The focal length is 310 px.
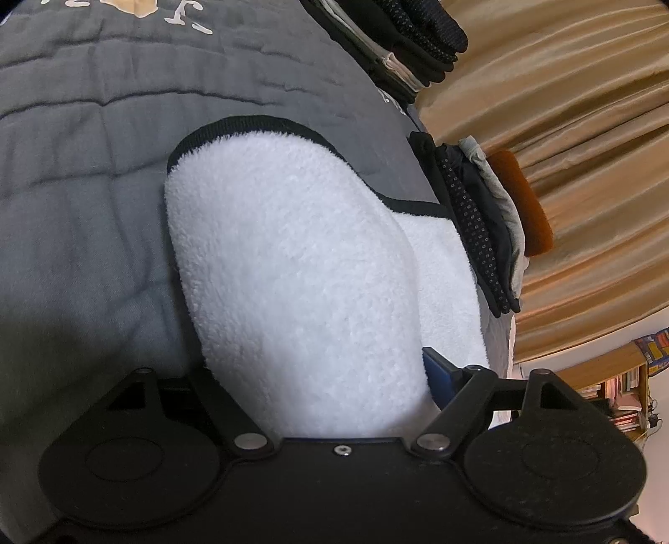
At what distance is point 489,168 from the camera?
0.463 meters

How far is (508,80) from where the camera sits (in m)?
1.061

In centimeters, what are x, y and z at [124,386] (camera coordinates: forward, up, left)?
(7.5, -3.4, 6.8)

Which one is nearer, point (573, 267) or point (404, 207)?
point (404, 207)

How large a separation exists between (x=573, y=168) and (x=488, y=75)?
22.35 inches

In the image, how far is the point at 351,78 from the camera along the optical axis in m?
0.394

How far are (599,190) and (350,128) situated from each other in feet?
4.381

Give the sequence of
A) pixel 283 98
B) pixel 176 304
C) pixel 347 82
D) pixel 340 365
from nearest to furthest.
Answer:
pixel 340 365
pixel 176 304
pixel 283 98
pixel 347 82

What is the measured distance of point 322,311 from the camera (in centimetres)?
8.0

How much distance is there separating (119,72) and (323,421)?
193 millimetres

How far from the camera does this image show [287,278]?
3.18 inches

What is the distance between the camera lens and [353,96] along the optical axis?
36.4 cm

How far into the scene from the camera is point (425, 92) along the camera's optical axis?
1.257 meters

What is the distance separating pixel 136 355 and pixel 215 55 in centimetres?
22.2

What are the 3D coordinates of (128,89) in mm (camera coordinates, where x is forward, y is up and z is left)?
(114, 99, 114)

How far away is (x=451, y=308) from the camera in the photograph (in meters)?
0.193

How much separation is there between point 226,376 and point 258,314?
0.022 meters

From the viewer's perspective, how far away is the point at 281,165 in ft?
0.300

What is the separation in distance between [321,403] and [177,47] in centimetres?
23.4

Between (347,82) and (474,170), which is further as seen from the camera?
(474,170)

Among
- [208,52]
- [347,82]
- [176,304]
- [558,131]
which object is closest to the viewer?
[176,304]

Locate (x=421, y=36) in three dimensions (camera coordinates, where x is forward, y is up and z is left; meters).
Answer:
(0.440, 0.443, -0.145)

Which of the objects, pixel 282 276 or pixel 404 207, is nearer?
pixel 282 276
